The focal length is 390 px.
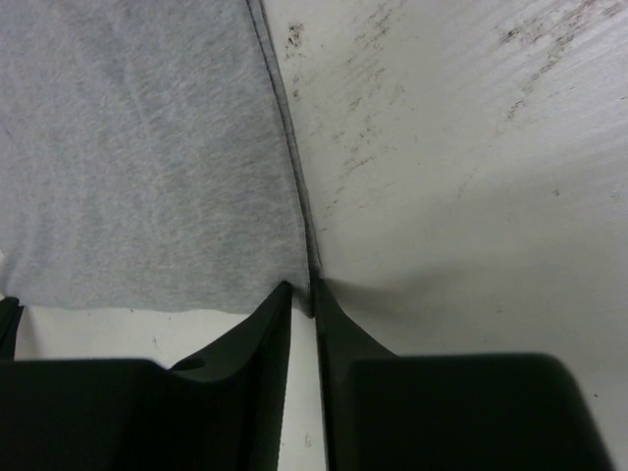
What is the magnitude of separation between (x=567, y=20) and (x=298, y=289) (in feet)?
0.384

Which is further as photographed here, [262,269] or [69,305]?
[69,305]

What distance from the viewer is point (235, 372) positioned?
2.57 inches

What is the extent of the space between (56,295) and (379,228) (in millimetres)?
303

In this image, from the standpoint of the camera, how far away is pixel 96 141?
0.219m

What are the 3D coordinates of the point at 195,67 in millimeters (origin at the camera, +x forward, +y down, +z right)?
(160, -72, -50)

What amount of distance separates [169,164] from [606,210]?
17.0 cm

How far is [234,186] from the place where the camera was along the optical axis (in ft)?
0.531

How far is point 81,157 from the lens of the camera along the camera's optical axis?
233 millimetres

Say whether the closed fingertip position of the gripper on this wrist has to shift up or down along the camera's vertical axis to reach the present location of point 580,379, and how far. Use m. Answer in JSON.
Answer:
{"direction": "down", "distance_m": 0.020}

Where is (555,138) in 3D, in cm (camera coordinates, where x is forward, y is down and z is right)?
(9.6, -2.5, 6.0)

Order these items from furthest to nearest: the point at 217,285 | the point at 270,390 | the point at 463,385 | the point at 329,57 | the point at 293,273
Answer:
the point at 217,285 > the point at 293,273 > the point at 329,57 > the point at 270,390 > the point at 463,385

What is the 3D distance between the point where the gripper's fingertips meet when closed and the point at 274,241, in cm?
2.3

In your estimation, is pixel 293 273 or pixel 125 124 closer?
pixel 293 273

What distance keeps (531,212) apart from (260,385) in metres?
0.083

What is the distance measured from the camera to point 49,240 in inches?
11.50

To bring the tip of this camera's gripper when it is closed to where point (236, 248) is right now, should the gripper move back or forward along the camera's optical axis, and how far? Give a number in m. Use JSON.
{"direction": "forward", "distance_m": 0.020}

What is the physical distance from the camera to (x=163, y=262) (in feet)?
0.680

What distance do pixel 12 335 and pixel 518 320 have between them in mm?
433

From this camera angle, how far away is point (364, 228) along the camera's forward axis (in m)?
0.134

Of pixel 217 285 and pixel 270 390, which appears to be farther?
pixel 217 285

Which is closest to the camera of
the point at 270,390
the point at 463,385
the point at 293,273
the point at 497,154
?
the point at 463,385

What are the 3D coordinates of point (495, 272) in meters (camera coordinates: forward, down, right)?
(0.113, 0.010, 0.053)

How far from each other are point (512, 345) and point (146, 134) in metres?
0.180

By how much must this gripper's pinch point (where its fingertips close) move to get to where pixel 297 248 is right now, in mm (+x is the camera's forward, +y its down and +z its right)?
(1, -16, -2)

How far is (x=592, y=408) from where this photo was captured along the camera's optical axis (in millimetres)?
107

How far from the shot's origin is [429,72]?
0.357ft
